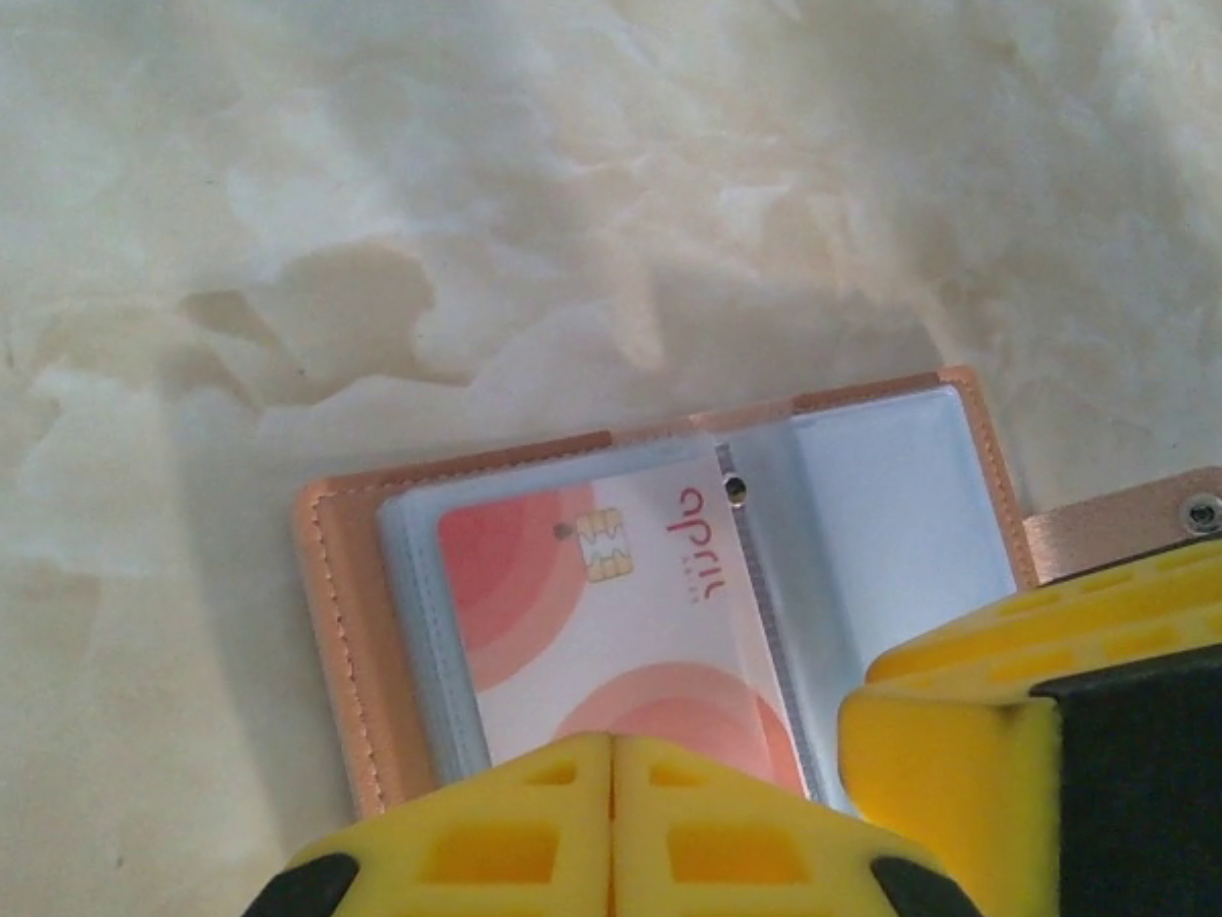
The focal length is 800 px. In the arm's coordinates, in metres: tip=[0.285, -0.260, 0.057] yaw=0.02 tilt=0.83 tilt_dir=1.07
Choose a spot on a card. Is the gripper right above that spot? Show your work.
Card: at (604, 598)
Going straight down, the gripper lands at: (513, 752)
Error right in the image ~ 0.015 m
Error up in the image ~ 0.024 m
Image right, in the arm's axes = (cos(yaw), sin(yaw)) = (cos(0.02), sin(0.02)) = (1.000, 0.020)
Image up, in the arm's axes = (-sin(yaw), cos(yaw)) = (-0.020, 1.000)
Move = error right * image right + error up * image up = 0.015 * (1.000, 0.020) + 0.024 * (-0.020, 1.000) = (0.015, 0.024) m
New position = tip + move = (0.285, -0.260) + (0.015, 0.024) = (0.300, -0.236) m
Length of the move = sqrt(0.015**2 + 0.024**2) = 0.028 m
Lined up (within 0.02 m)? 0.028 >= 0.02, so no
